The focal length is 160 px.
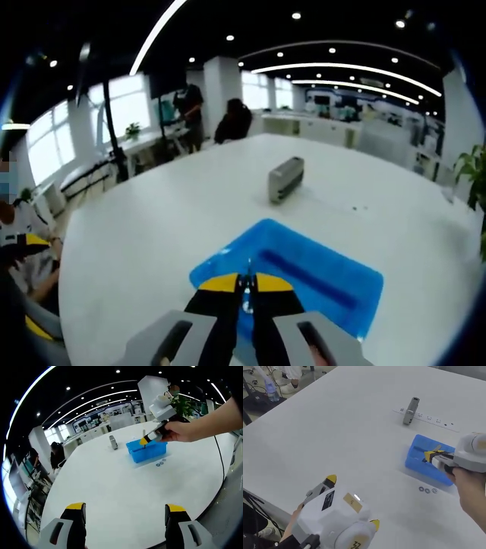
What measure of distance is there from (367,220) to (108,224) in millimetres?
581

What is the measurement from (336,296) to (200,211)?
28.6cm

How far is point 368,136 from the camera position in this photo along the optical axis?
0.962m

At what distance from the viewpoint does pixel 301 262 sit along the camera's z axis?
18.3cm

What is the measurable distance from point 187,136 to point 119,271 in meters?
2.248

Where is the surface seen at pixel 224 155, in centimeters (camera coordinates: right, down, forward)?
(-8.3, -15.7, 64.2)

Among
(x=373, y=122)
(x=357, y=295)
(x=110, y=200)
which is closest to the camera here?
(x=357, y=295)

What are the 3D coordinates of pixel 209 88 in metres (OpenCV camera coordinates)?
(-0.863, -2.611, 3.304)

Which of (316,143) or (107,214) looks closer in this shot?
(107,214)

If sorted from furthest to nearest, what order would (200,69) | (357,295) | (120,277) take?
(200,69) > (120,277) > (357,295)

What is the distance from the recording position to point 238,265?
0.189 metres

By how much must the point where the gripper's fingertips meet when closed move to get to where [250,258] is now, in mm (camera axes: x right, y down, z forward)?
(4, 22, 77)

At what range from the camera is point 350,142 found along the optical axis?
7.091ft

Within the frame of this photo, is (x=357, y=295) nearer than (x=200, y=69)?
Yes

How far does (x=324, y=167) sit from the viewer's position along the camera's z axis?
481 millimetres

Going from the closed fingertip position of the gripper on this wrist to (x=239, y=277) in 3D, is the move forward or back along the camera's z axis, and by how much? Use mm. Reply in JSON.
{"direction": "back", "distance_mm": 30}

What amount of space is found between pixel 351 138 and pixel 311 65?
2897 millimetres

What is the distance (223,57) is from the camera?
275.9cm

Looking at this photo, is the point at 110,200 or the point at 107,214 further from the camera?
the point at 110,200

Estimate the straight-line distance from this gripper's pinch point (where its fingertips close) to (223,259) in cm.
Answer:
5.0

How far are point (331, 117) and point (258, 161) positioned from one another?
4.788m

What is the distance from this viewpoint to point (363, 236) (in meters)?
0.219

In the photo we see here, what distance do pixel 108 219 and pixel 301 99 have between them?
631.0cm

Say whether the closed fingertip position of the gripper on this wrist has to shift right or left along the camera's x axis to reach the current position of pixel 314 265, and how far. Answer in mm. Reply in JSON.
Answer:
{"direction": "right", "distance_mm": 80}

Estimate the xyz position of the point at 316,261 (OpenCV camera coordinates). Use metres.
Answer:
(0.085, 0.079, 0.166)

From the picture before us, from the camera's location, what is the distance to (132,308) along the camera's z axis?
5.23 inches

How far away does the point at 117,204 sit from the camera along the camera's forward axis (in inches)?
14.35
